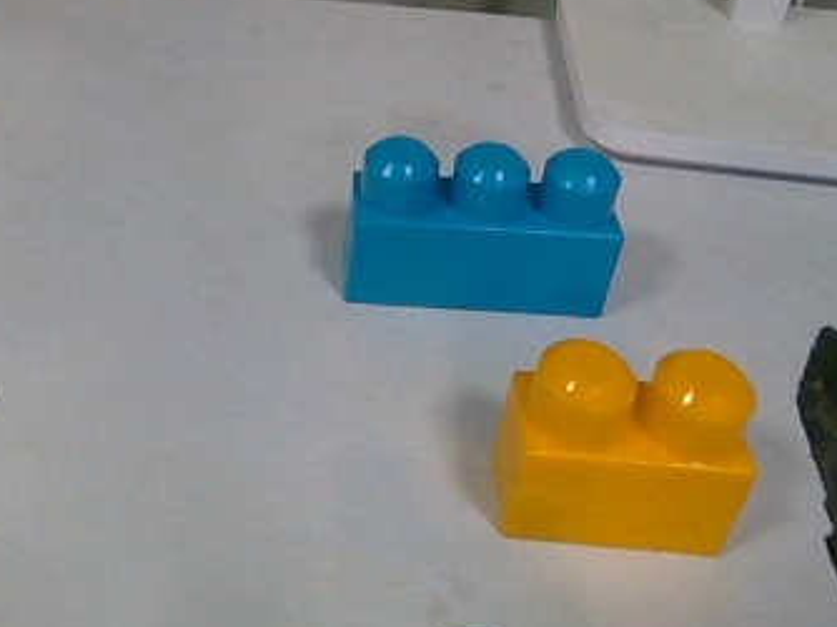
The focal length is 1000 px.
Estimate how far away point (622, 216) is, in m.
0.425
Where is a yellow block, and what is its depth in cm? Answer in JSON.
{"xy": [612, 460], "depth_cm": 26.8}
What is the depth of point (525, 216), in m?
0.355
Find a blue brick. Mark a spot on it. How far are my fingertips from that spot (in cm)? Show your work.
Where the fingertips would meet: at (386, 356), depth ≈ 10.2 cm
Blue brick: at (482, 237), depth ≈ 35.2 cm
Ahead = object depth − fingertip depth = 35.2 − 10.2 = 25.0 cm
Right of the fingertips ≈ 5.9 cm
Down from the fingertips ≈ 0.3 cm
Total distance = √(ahead² + right² + down²) = √(25.0² + 5.9² + 0.3²) = 25.7 cm
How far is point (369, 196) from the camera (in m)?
0.354
